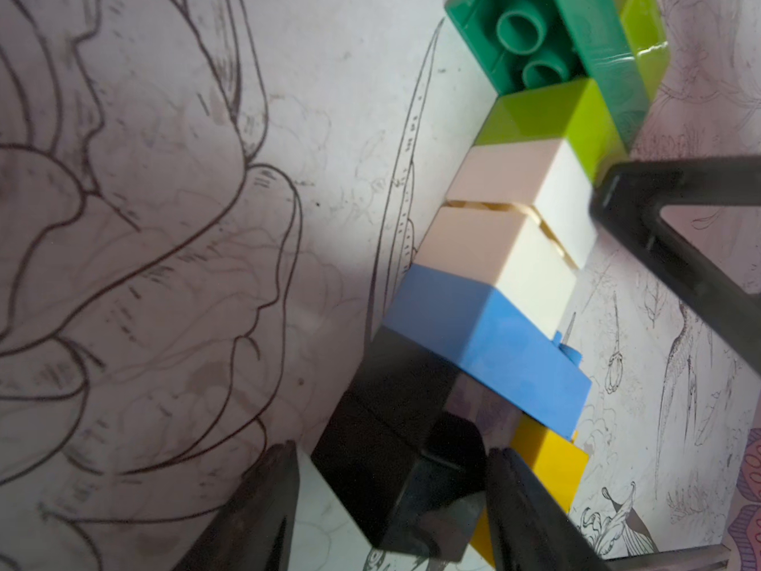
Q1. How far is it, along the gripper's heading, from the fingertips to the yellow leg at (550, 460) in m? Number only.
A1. 0.009

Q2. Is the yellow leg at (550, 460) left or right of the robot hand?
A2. right

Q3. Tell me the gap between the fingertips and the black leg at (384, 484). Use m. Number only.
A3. 0.011

